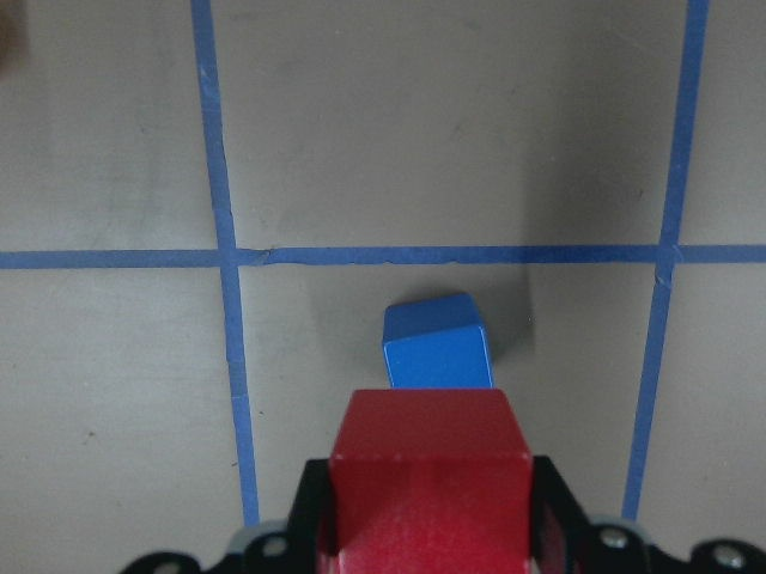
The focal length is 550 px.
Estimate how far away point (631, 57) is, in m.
0.271
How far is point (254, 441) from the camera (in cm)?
33.7
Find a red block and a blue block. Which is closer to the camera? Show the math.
Red block: at (432, 465), depth ≈ 13.3 cm
Blue block: at (435, 337), depth ≈ 26.2 cm
Comparison: 13.3 < 26.2
Answer: red block
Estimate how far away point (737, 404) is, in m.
0.325
